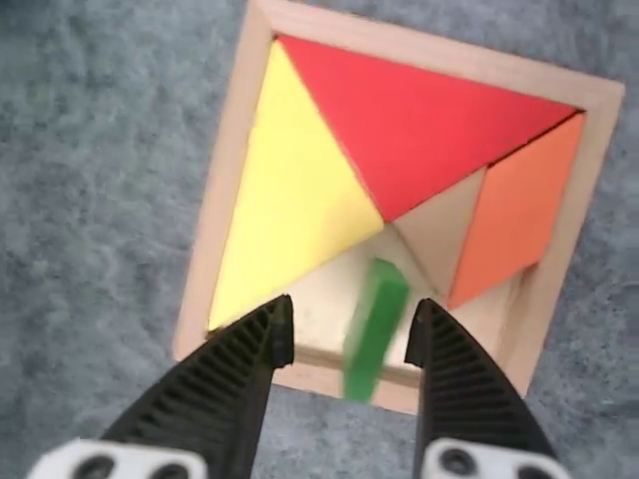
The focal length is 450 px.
A string stretched from the spot at (594, 116) to the square wooden tray @ (429, 56) would measure 0.056m.
The spot at (582, 206) sits 0.147m from the camera.
Measured point to point, the spot at (185, 97) and the spot at (624, 198) are 0.154m apart.
